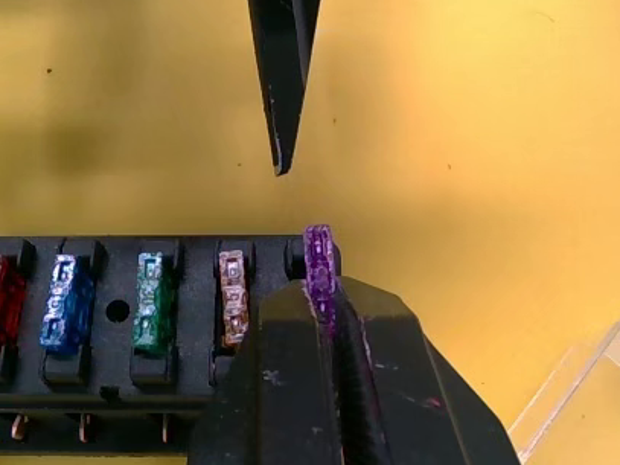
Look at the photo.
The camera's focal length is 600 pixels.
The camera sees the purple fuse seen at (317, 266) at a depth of 9.7 centimeters.
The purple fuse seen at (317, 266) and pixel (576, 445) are 8.0 centimeters apart.
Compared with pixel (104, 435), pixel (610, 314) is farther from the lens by 2.6 centimeters.
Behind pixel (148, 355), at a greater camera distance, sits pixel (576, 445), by 2.2 centimeters.
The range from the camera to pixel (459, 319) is 14.6 centimeters.
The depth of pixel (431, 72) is 17.8 centimeters.
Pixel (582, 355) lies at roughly 14.3 centimeters from the camera.
